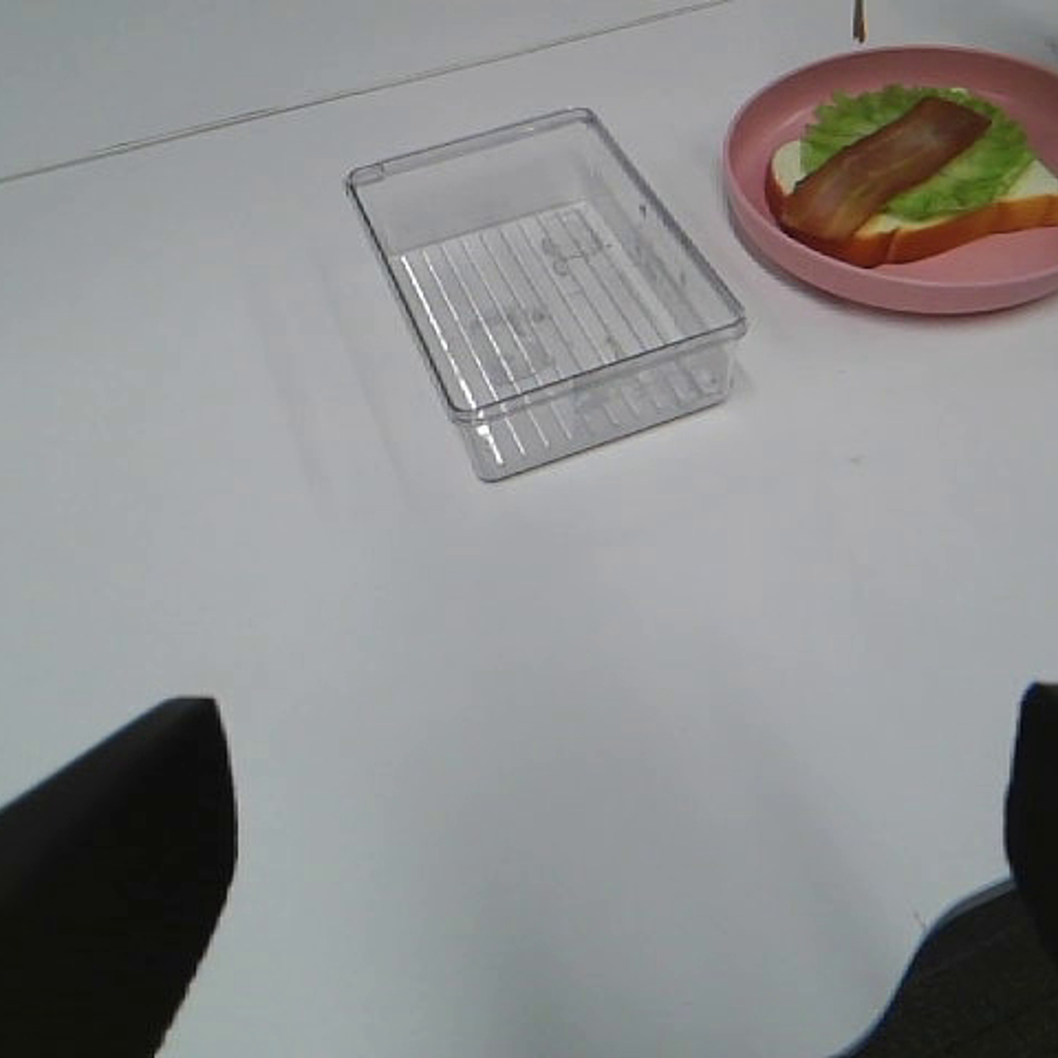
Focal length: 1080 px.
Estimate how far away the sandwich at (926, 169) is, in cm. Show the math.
Real size ≈ 13.6 cm
Endpoints: (765, 192), (1034, 155)
Size in the image = √((1034 − 765)² + (192 − 155)²) = 272 px
Depth = focal length × real size / size in the image = 1080 × 13.6 / 272 = 54.0 cm
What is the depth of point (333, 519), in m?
0.463
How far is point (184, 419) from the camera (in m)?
0.506
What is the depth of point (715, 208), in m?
0.591
